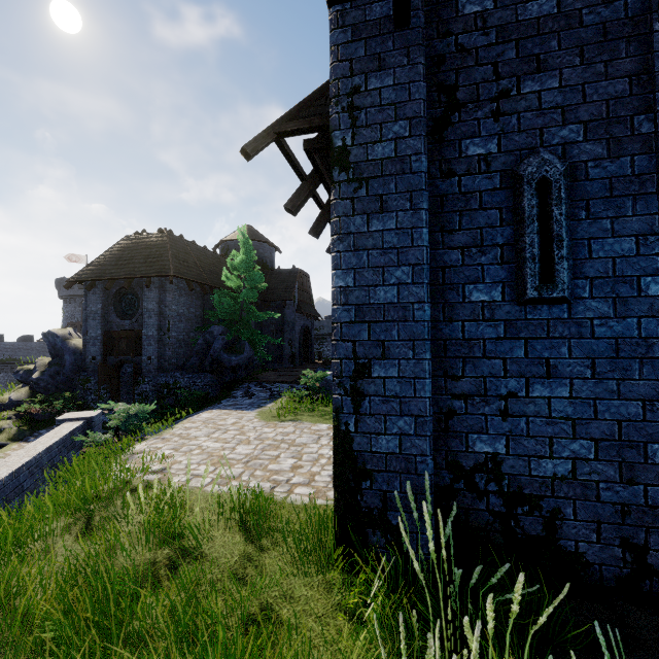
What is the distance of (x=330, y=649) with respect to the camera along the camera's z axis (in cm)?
246

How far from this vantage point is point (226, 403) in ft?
45.2

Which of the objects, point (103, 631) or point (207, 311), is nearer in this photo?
point (103, 631)

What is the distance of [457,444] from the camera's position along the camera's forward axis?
3324 millimetres

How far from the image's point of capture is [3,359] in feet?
132

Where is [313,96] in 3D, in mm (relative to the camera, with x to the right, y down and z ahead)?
(-204, -2975, 4203)

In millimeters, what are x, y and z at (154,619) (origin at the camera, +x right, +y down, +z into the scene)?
(-1381, 2294, 2607)

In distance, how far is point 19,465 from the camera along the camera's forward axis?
6418mm

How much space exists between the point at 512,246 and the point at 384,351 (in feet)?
5.36

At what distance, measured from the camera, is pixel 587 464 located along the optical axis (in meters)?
3.06

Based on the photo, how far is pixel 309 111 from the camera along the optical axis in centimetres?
407

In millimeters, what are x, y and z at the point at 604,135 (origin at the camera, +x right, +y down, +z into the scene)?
(2599, -1832, 3109)

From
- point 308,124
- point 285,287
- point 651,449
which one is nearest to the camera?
point 651,449

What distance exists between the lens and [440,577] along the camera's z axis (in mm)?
3066

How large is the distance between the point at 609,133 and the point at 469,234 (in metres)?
1.51

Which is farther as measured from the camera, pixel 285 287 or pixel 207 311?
pixel 285 287

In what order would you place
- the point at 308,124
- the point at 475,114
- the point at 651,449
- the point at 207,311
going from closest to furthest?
1. the point at 651,449
2. the point at 475,114
3. the point at 308,124
4. the point at 207,311

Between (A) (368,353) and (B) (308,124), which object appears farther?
(B) (308,124)

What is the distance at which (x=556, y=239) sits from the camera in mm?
3107

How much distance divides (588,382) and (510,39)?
3.48 metres

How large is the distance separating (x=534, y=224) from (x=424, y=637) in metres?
3.59

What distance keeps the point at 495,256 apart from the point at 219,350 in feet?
52.0

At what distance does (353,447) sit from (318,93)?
14.3 feet
